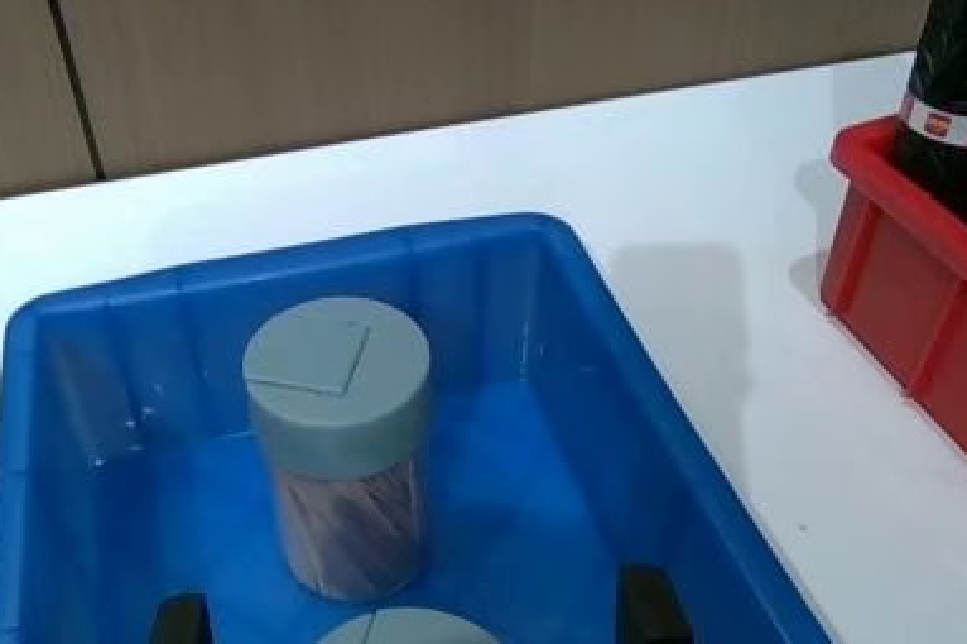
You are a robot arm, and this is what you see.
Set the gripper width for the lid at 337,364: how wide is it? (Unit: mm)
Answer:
45 millimeters.
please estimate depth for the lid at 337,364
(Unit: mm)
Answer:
254 millimeters.
